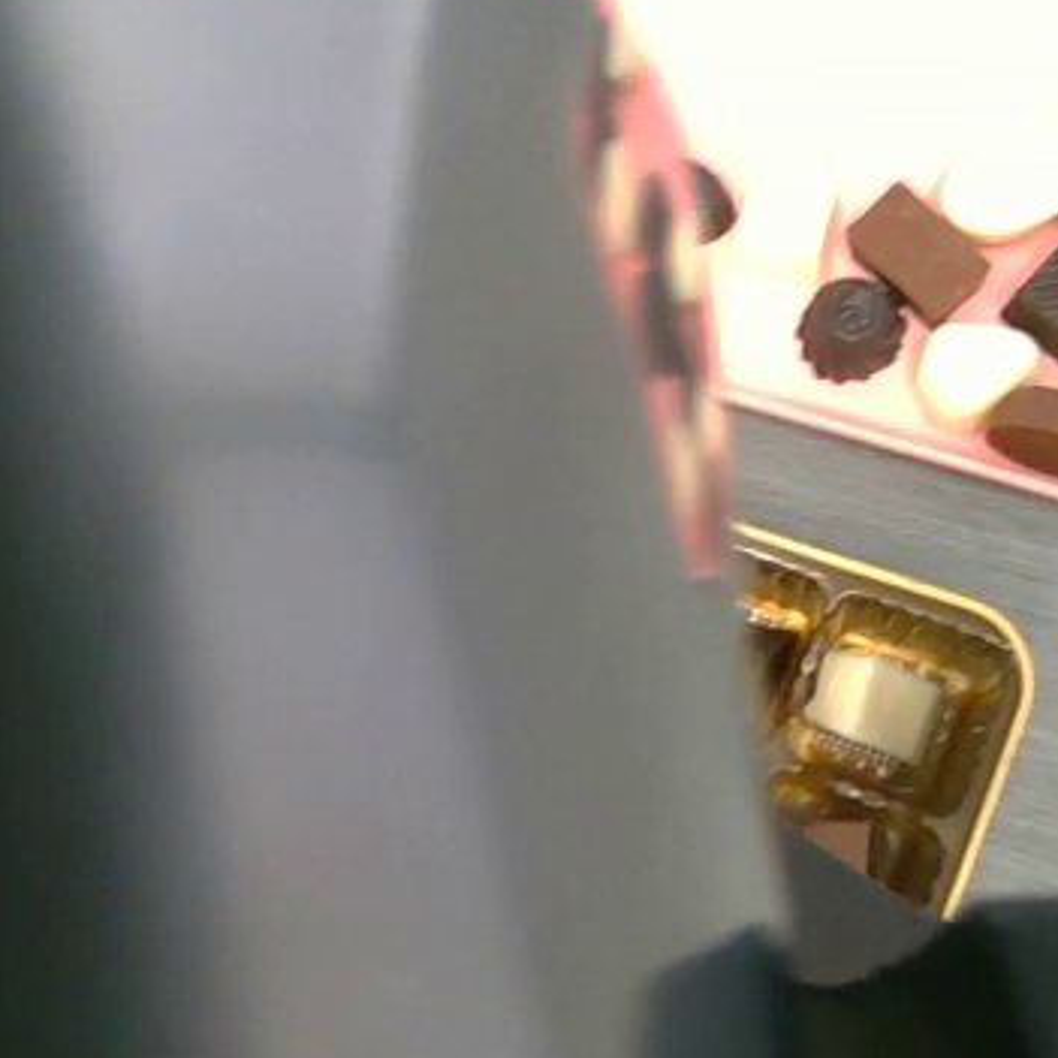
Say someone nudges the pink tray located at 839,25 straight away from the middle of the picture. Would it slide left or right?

right

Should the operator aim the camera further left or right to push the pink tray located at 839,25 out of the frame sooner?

left

